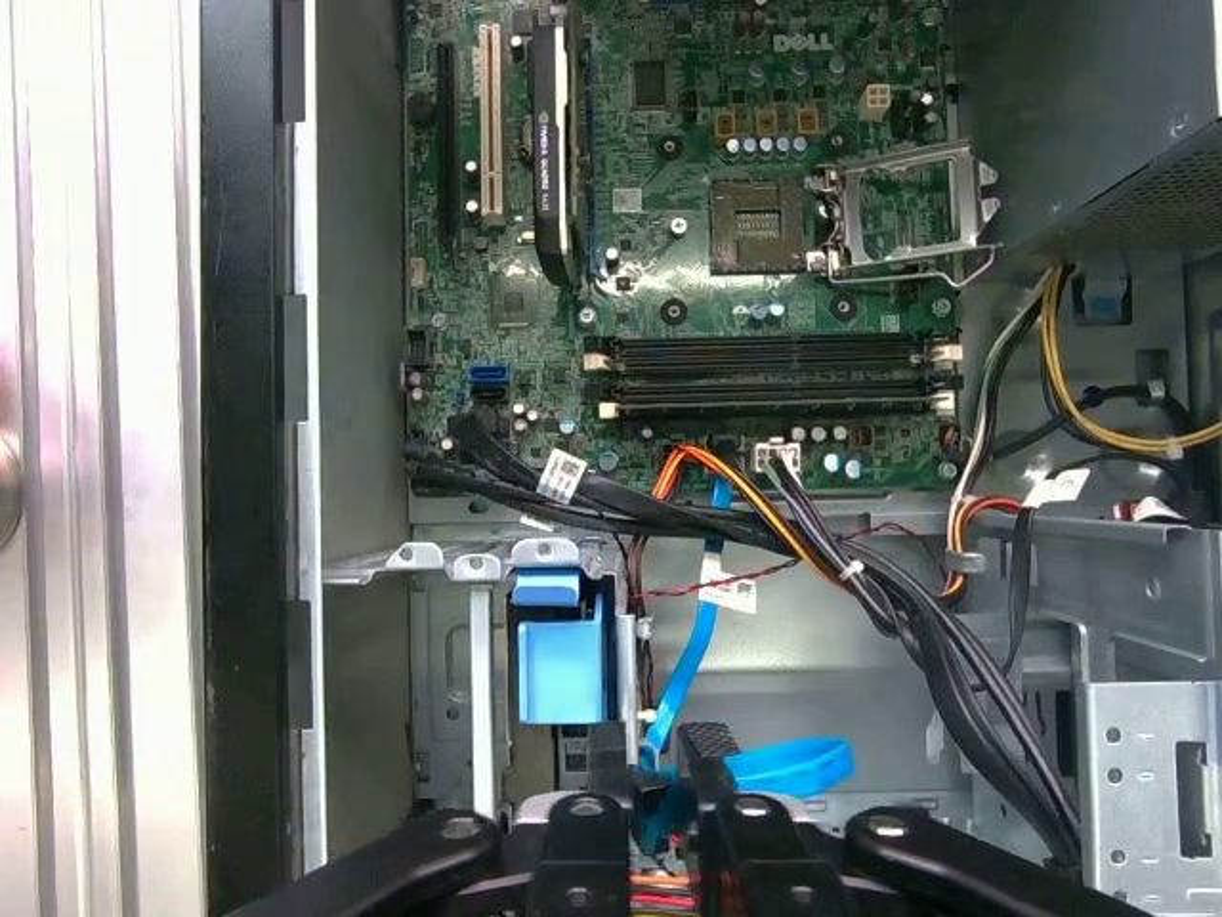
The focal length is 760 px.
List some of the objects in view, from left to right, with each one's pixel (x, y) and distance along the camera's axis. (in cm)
1. blue plastic latch: [537, 587]; 19.3 cm
2. blue plastic latch: [562, 667]; 19.9 cm
3. black cable bundle: [600, 503]; 27.7 cm
4. green motherboard: [615, 216]; 34.8 cm
5. metal CPU socket bracket: [842, 256]; 33.9 cm
6. black cable bundle: [959, 671]; 24.7 cm
7. yellow cable: [1049, 323]; 31.6 cm
8. blue plastic latch: [1098, 308]; 34.7 cm

